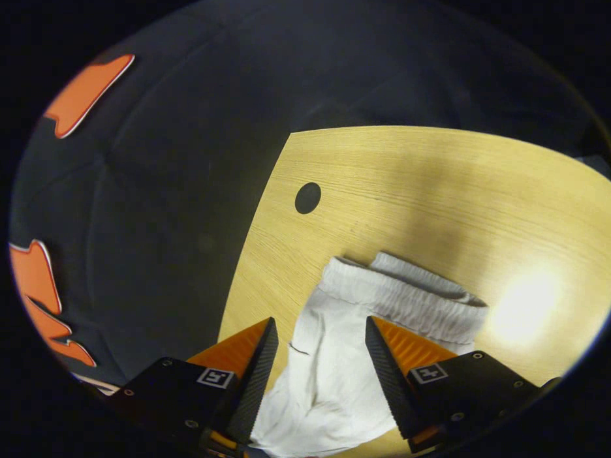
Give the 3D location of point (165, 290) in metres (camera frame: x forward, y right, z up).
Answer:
(0.365, -0.309, -0.150)

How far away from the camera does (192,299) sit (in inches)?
16.99

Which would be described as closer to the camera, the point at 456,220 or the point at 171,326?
the point at 456,220

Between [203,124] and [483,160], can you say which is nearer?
[483,160]

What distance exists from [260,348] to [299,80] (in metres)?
0.541

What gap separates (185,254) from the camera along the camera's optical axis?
378 millimetres

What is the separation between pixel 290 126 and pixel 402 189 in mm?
336

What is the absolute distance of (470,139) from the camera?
0.154 meters

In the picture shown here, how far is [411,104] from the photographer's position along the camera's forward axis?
0.407m

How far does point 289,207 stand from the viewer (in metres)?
0.380

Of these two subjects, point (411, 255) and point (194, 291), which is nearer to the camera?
point (411, 255)

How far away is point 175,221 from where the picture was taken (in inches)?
13.19

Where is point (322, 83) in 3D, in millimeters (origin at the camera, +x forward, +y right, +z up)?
(412, 38, 425)

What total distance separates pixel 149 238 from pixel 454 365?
1.416 ft

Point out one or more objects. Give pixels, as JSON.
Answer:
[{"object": "trousers", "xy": [326, 378]}, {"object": "lamp glare", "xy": [522, 305]}]

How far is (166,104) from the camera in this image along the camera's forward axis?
0.218 meters

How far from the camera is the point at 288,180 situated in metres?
0.400

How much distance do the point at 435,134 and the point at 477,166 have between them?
73mm
